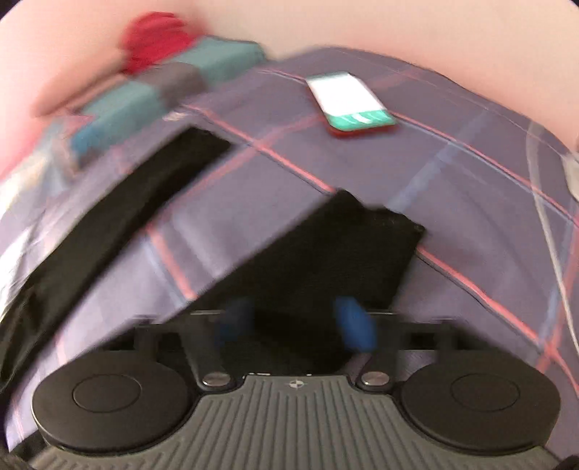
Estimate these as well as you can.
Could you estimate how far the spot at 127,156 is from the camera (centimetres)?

I'd estimate 36.9 centimetres.

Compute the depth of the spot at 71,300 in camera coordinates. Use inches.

It's roughly 8.8 inches from the lens.

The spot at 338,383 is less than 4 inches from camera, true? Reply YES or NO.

YES

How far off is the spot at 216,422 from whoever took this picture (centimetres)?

The spot at 216,422 sits about 4.3 centimetres away.

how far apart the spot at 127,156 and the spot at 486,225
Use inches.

Around 19.6 inches, point to point.

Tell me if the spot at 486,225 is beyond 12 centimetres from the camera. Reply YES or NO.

YES

